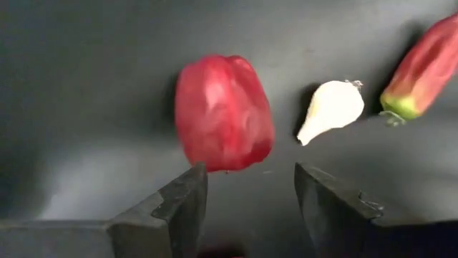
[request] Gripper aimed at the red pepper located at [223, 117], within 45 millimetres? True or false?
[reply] True.
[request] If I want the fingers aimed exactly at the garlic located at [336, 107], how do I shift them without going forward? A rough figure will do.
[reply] 78 millimetres to the right; 8 millimetres up.
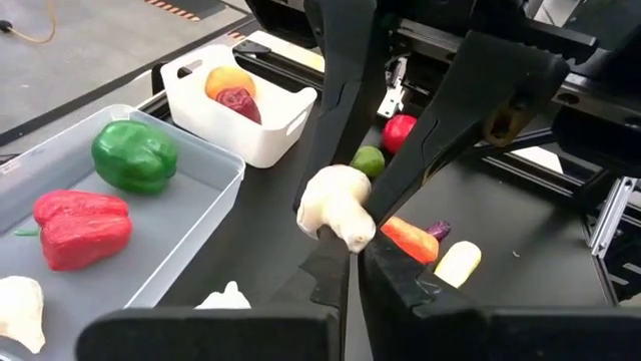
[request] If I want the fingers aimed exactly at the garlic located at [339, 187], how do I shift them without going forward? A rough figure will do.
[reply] 5 millimetres to the left; 17 millimetres up.
